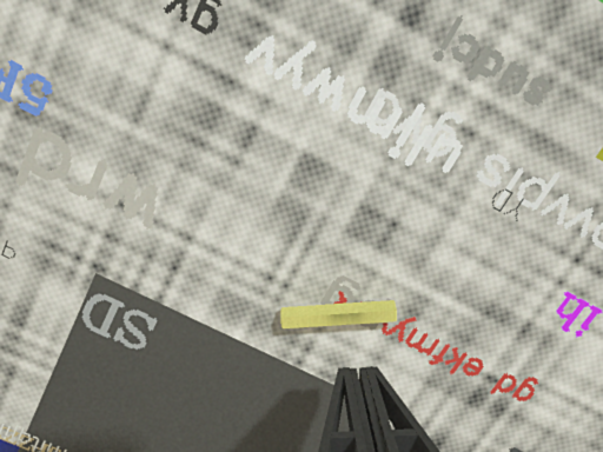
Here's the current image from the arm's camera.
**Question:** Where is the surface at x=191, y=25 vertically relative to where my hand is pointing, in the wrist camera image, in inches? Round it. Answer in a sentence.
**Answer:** Seen from the wrist camera, the surface at x=191, y=25 sits off the gripper axis vertically, at 3 inches up.

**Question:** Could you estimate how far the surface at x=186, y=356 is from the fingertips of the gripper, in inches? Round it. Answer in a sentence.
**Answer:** Distance from the claw tips to the surface at x=186, y=356 is estimated at 2 inches.

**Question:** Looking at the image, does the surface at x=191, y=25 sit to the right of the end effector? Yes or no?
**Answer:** No.

